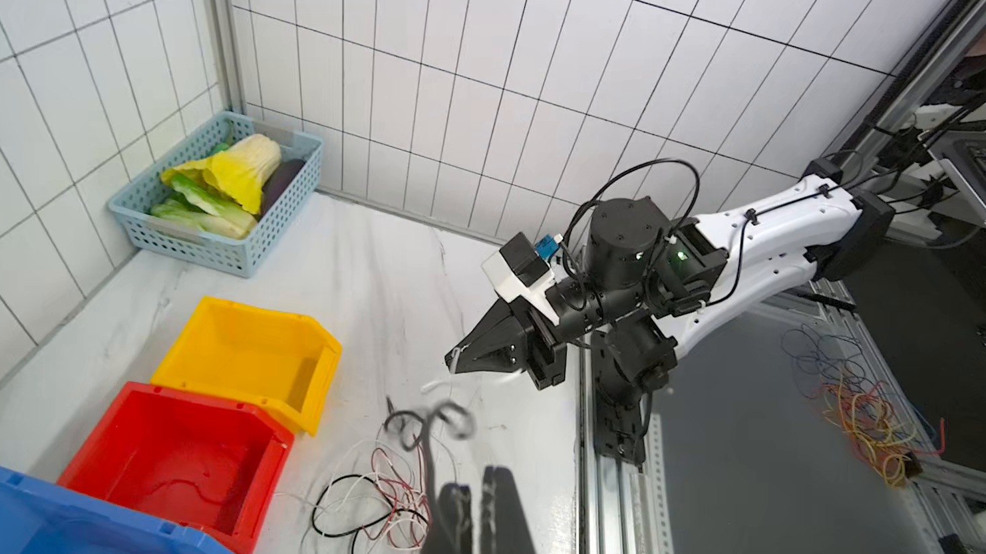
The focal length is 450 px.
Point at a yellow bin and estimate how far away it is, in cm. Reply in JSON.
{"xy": [253, 355], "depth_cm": 60.3}
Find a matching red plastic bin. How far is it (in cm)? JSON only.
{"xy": [182, 457], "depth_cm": 50.7}
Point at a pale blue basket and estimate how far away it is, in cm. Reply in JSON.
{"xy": [231, 255], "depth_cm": 65.5}
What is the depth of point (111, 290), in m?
0.627
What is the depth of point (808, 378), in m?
0.777
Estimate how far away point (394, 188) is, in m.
0.897
